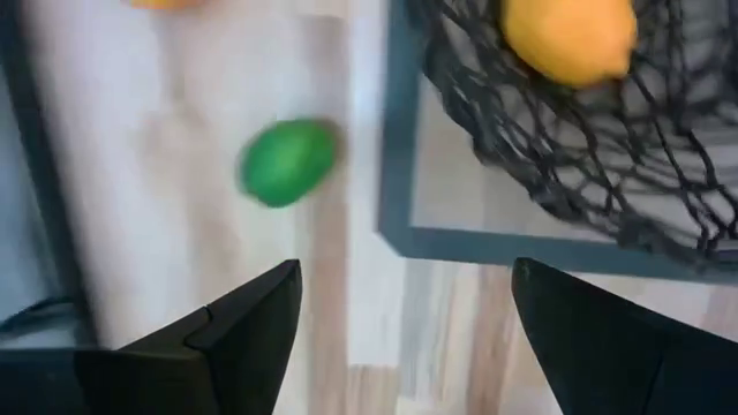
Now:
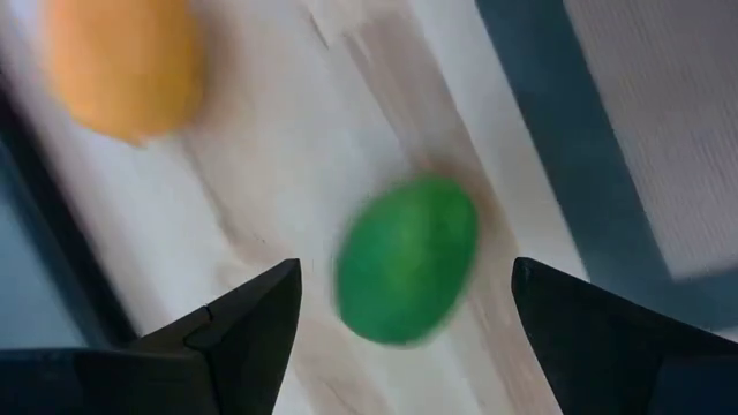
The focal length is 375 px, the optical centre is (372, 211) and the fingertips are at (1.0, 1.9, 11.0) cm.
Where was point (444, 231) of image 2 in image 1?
[313, 157]
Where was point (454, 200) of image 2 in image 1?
[326, 142]
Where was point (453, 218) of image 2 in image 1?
[321, 152]
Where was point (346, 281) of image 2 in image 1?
[251, 160]
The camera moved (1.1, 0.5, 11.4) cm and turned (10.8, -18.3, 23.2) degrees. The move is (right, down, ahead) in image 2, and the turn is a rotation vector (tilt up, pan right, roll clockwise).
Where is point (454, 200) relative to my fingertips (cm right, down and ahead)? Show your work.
Match in image 1: (326, 142)
Lens distortion: small, but the shift is too small to rely on once the turn is undone
Depth by eye ≈ 12.8 cm
Right of the camera = (x − centre x) × depth / focal length = (454 − 372) × 12.8 / 375 = 2.8 cm
Down from the camera = (y − centre y) × depth / focal length = (200 − 211) × 12.8 / 375 = -0.4 cm
Offset = (right, down, depth) − fingertips = (2.8, -0.4, 12.8) − (1.0, 1.9, 11.0) = (1.8, -2.3, 1.8) cm
Is that point where the fingertips would close? no
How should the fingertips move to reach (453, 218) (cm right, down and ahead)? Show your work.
Match in image 1: (321, 152)
Lens distortion: small, but the shift is too small to rely on once the turn is undone
Depth by eye ≈ 12.5 cm
Right of the camera = (x − centre x) × depth / focal length = (453 − 372) × 12.5 / 375 = 2.7 cm
Down from the camera = (y − centre y) × depth / focal length = (218 − 211) × 12.5 / 375 = 0.2 cm
Offset = (right, down, depth) − fingertips = (2.7, 0.2, 12.5) − (1.0, 1.9, 11.0) = (1.7, -1.7, 1.5) cm
Is that point where the fingertips would close? no
